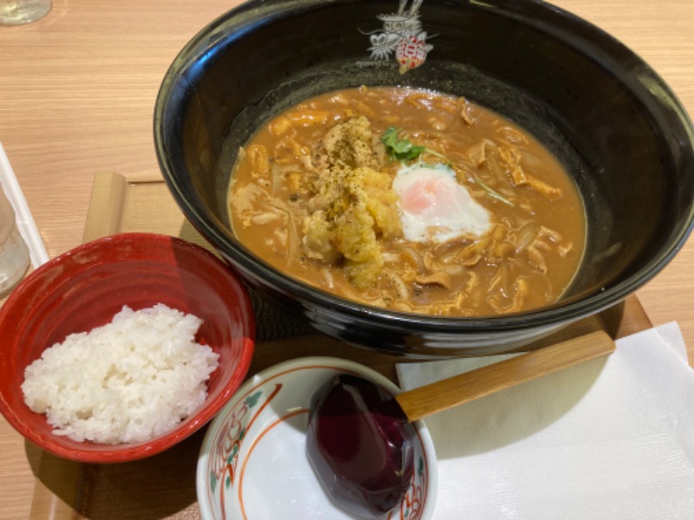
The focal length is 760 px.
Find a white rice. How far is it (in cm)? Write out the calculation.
Position in the image: (122, 377)
Edges: (27, 405), (218, 354)
Size in pixels = √((218 − 27)² + (405 − 354)²) = 198 px
Actual size ≈ 7.7 cm
Distance = focal length × actual size / size in pixels = 760 × 7.7 / 198 = 29.6 cm
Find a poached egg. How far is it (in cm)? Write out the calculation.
Position in the image: (437, 204)
Edges: (395, 179), (485, 232)
Size in pixels = √((485 − 395)² + (232 − 179)²) = 104 px
Actual size ≈ 5.2 cm
Distance = focal length × actual size / size in pixels = 760 × 5.2 / 104 = 38.0 cm
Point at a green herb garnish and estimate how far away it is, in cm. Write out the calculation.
Position in the image: (417, 151)
Edges: (383, 135), (513, 203)
Size in pixels = √((513 − 383)² + (203 − 135)²) = 147 px
Actual size ≈ 7.7 cm
Distance = focal length × actual size / size in pixels = 760 × 7.7 / 147 = 39.8 cm
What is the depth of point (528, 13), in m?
0.386
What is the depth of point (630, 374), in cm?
33.1
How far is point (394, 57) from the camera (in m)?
0.429
